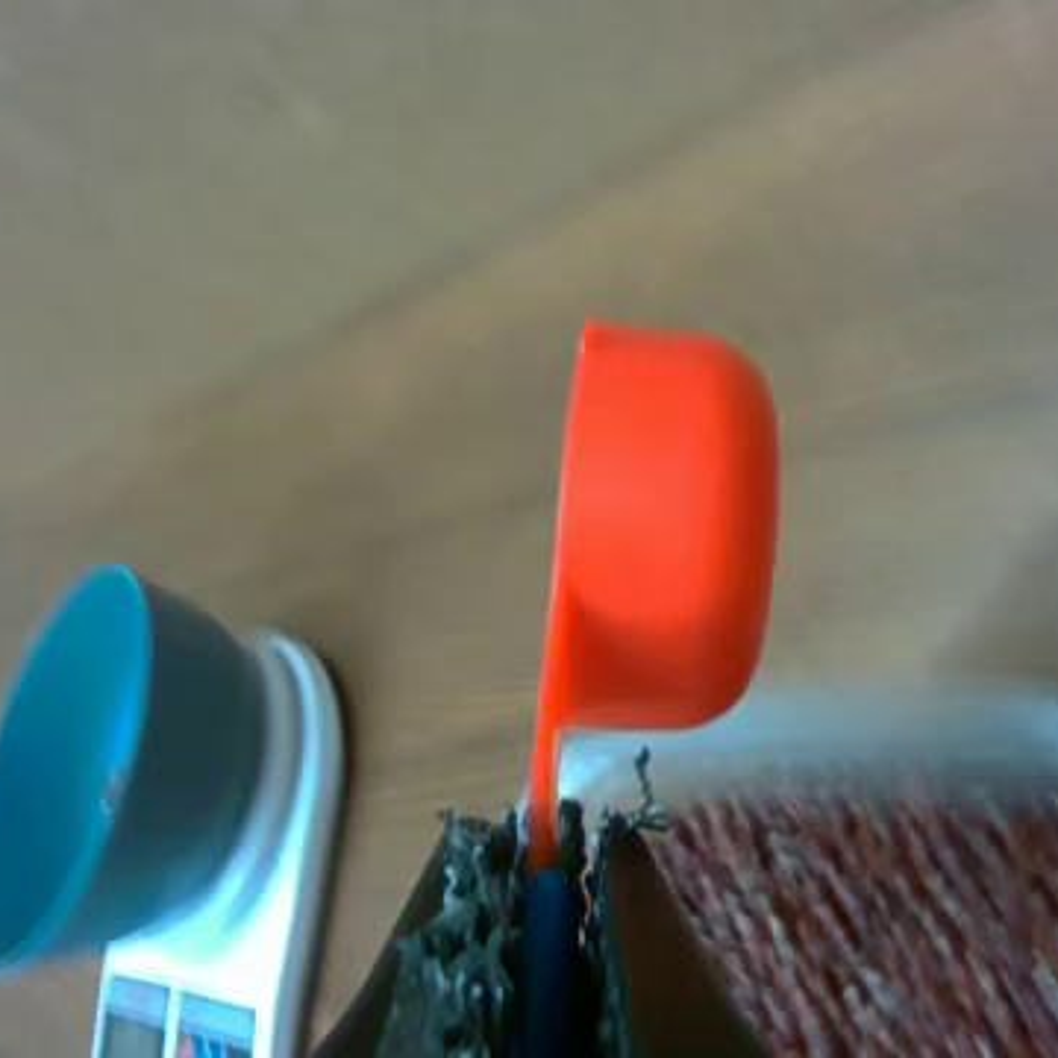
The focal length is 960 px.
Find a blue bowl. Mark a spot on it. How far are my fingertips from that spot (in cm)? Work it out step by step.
Where the fingertips would meet: pixel (575, 875), depth ≈ 9.5 cm
Blue bowl: pixel (168, 780), depth ≈ 35.7 cm
Ahead = object depth - fingertip depth = 35.7 - 9.5 = 26.2 cm
Right of the fingertips ≈ -15.3 cm
Down from the fingertips ≈ 6.1 cm
Distance = sqrt(ahead^2 + right^2 + down^2) = sqrt(26.2^2 + (-15.3)^2 + 6.1^2) = 30.9 cm
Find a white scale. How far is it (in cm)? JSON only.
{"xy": [204, 980], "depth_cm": 40.5}
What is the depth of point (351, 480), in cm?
51.8
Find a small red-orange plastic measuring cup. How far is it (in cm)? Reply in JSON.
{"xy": [674, 451], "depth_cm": 11.6}
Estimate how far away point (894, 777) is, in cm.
22.5
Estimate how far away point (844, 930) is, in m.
0.221
